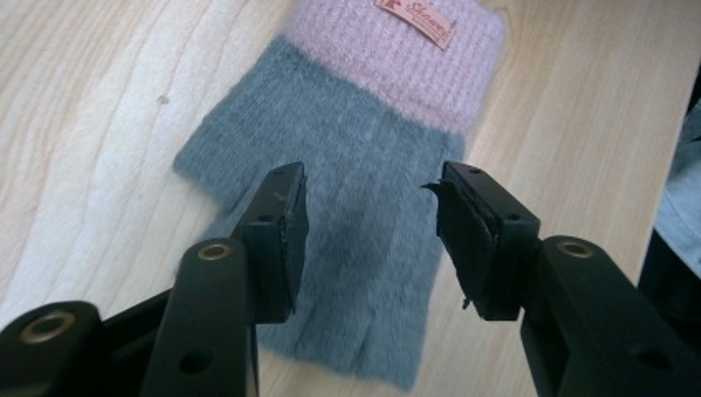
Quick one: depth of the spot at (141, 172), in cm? About 14.2 cm
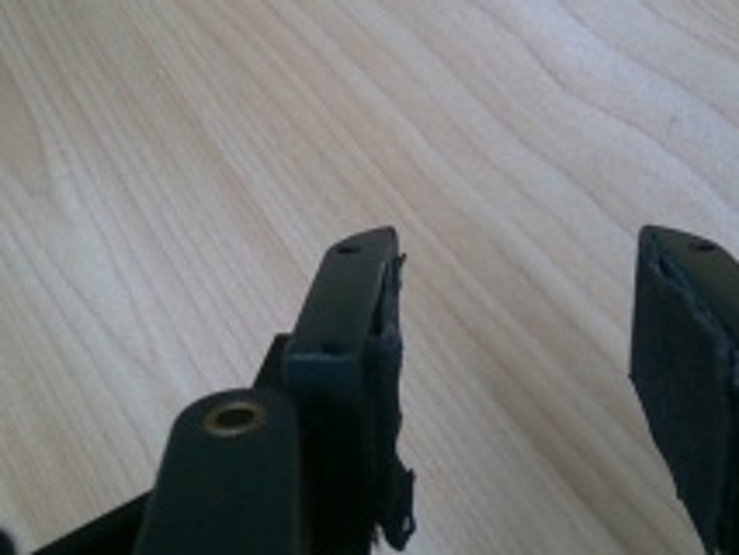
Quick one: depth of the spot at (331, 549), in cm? About 7.7 cm
